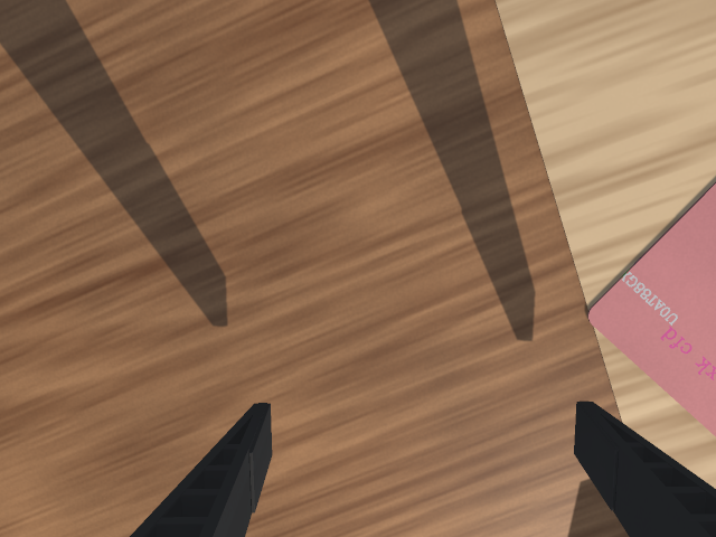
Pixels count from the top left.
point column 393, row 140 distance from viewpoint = 16.2 cm
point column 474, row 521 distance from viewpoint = 18.1 cm
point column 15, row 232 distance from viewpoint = 17.1 cm
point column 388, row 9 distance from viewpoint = 15.6 cm
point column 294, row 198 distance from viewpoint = 16.6 cm
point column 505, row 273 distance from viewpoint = 16.7 cm
